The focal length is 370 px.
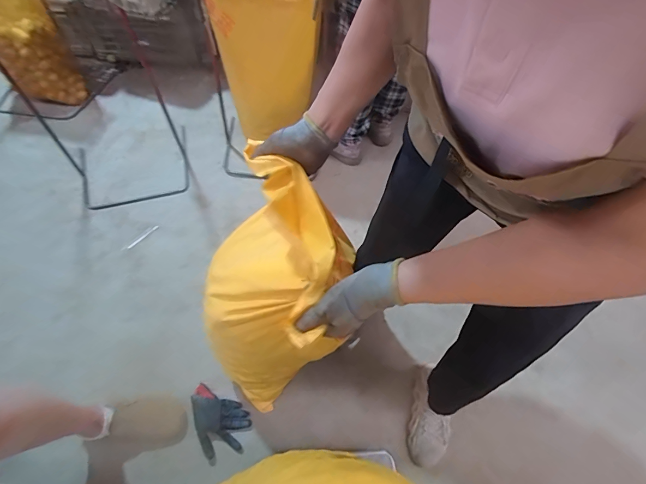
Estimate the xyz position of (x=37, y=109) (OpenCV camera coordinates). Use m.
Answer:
(-1.113, -0.516, 1.424)

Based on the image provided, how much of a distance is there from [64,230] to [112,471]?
0.781 metres

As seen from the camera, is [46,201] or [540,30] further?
[46,201]

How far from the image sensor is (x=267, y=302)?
0.567 meters

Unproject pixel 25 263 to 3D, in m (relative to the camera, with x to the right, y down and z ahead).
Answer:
(-0.951, 0.069, 1.169)

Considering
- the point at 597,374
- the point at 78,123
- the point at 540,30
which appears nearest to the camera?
the point at 540,30

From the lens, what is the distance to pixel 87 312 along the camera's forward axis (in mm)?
1063

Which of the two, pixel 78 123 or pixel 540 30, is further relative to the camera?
pixel 78 123

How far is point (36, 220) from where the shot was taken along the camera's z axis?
4.055 feet

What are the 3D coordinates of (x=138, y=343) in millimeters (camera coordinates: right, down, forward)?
(-515, 282, 1020)

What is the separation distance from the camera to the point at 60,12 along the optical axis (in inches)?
63.71

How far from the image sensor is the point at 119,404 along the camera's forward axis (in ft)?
2.973

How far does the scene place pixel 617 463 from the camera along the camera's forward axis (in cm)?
93.1

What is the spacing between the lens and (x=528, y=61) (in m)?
0.202

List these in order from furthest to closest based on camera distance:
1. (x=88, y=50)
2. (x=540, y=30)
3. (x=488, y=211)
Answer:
(x=88, y=50)
(x=488, y=211)
(x=540, y=30)

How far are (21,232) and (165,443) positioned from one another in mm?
874

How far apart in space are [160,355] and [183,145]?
2.652ft

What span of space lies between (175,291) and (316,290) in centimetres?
83.3

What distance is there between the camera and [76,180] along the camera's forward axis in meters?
1.390

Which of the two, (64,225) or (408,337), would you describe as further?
(64,225)

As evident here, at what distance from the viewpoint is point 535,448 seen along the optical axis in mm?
972

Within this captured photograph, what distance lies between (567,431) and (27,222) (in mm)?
1789

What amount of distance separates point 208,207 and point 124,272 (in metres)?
0.358
